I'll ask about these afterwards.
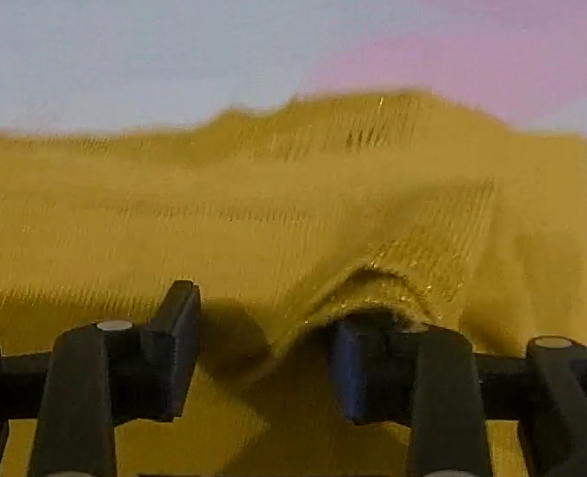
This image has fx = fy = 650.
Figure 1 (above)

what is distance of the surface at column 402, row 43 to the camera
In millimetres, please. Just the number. 280
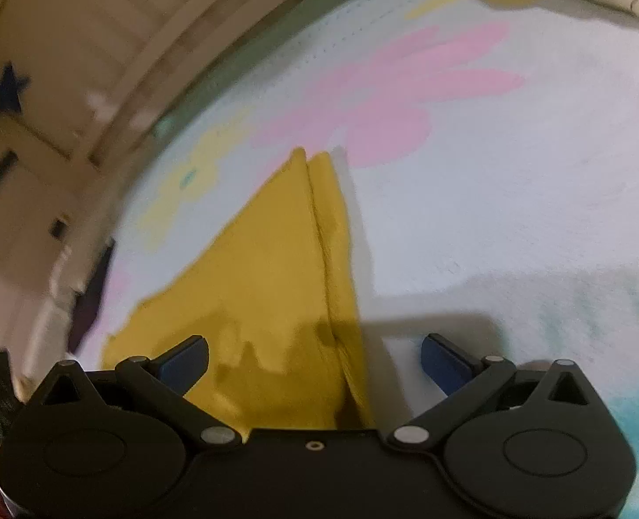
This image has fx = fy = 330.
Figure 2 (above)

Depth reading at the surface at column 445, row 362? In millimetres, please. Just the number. 106
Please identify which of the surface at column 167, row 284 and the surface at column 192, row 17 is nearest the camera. surface at column 167, row 284
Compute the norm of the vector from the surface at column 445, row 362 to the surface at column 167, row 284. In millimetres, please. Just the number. 334
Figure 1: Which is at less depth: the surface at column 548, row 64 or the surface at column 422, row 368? surface at column 422, row 368
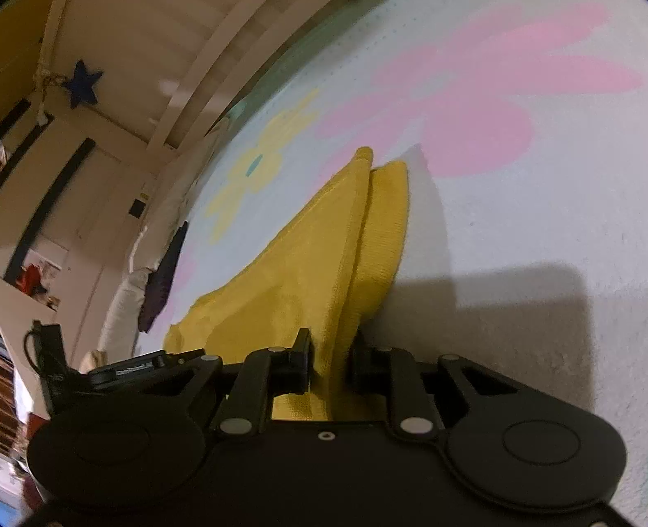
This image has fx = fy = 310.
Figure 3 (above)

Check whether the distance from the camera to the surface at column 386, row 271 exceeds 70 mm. Yep.
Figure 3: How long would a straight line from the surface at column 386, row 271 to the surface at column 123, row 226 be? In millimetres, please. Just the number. 1240
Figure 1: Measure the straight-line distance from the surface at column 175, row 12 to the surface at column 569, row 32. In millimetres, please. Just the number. 197
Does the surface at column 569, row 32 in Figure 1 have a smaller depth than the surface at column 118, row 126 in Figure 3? Yep.
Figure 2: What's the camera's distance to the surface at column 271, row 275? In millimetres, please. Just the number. 220
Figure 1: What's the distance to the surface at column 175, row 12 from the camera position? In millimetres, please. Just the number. 314
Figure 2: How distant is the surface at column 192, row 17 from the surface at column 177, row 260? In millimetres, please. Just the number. 818
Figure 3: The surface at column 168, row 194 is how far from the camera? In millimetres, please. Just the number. 919
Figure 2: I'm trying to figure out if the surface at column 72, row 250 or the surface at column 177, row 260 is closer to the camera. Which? surface at column 177, row 260
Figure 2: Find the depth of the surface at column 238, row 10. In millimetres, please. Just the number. 736
